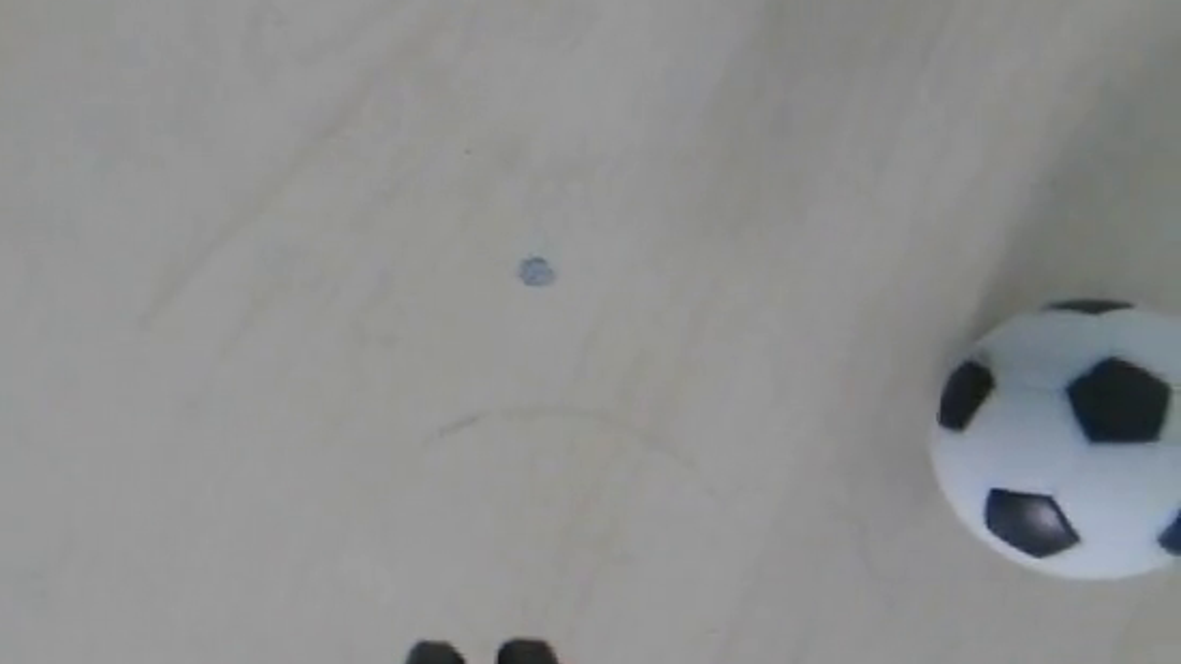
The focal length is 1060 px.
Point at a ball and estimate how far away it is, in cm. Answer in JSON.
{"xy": [1059, 415], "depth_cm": 12.5}
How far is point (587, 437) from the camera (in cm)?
15.3
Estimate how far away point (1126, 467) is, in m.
0.12
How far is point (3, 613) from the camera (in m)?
0.16
